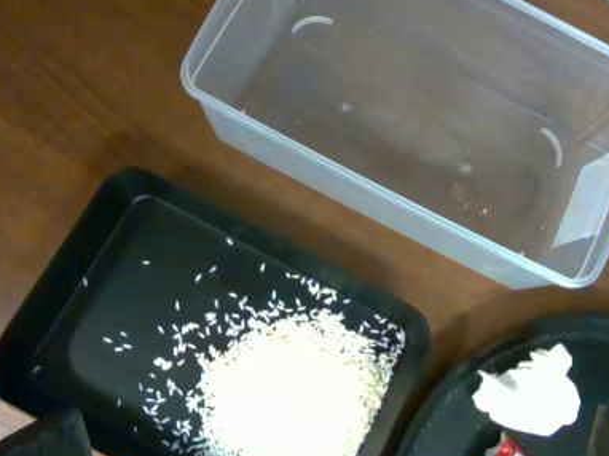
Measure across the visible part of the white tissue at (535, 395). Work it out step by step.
Real size ≈ 6.6 cm
Opposite edges: (487, 414), (572, 381)
Size in the image = √((572 − 487)² + (414 − 381)²) = 91 px
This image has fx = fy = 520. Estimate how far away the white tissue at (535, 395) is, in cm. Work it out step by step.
Depth = focal length × real size / size in the image = 520 × 6.6 / 91 = 37.7 cm
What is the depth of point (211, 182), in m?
0.432
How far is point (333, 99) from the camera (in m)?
0.459
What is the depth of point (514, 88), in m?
0.468
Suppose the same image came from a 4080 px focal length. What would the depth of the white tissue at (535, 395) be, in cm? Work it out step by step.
Depth = focal length × real size / size in the image = 4080 × 6.6 / 91 = 295.9 cm
